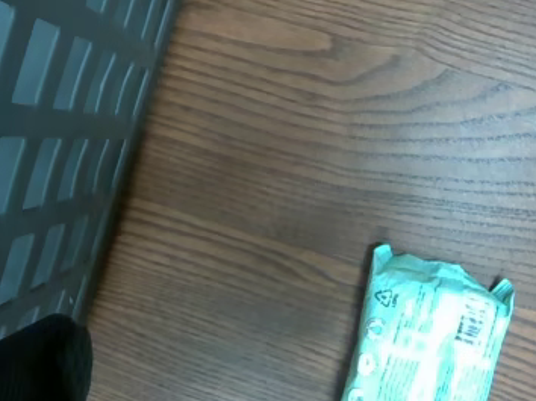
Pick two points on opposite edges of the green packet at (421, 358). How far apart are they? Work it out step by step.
Physical span ~ 7.1 cm
Opposite edges: (357, 342), (491, 376)
Span in the image = sqrt((491 - 357)**2 + (376 - 342)**2) = 138 px
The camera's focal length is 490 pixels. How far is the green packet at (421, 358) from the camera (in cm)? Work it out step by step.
Depth = focal length * physical span / span in the image = 490 * 7.1 / 138 = 25.2 cm
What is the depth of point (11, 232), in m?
0.173
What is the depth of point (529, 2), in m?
0.273
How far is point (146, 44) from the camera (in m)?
0.245
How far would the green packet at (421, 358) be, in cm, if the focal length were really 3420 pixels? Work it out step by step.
Depth = focal length * physical span / span in the image = 3420 * 7.1 / 138 = 176.0 cm
